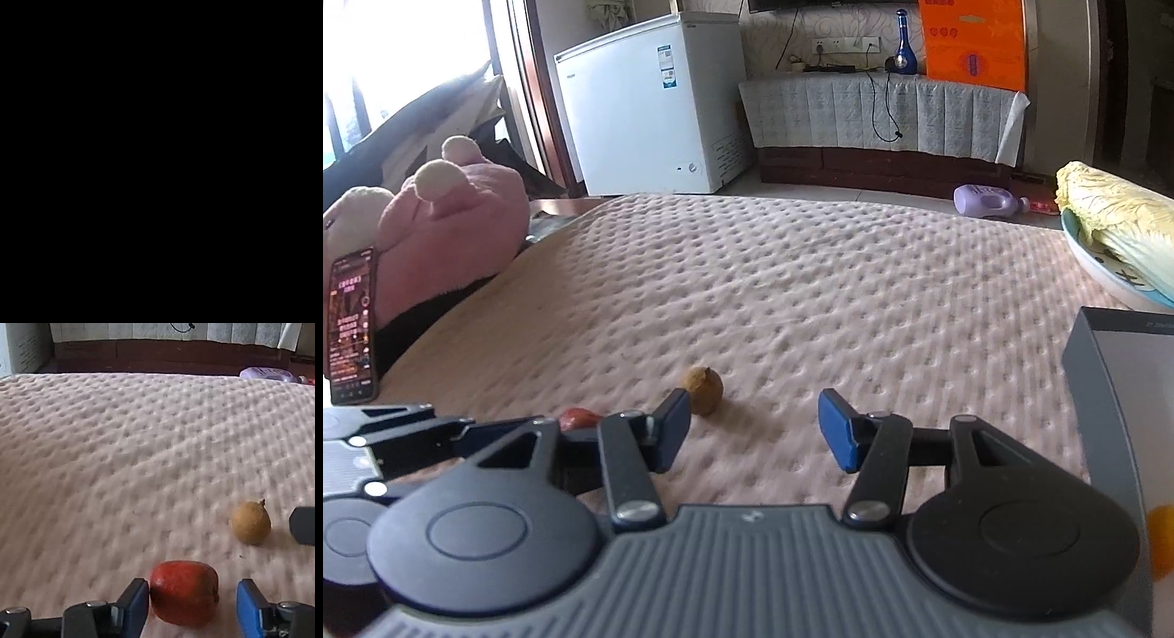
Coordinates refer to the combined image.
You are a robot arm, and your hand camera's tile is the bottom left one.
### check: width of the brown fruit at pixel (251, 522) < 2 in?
yes

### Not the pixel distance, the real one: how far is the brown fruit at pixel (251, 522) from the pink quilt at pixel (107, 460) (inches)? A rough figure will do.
approx. 5 in

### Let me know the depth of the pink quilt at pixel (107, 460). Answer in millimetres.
approx. 288 mm

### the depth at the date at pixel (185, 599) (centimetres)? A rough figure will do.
approx. 16 cm

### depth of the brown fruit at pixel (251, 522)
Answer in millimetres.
approx. 217 mm

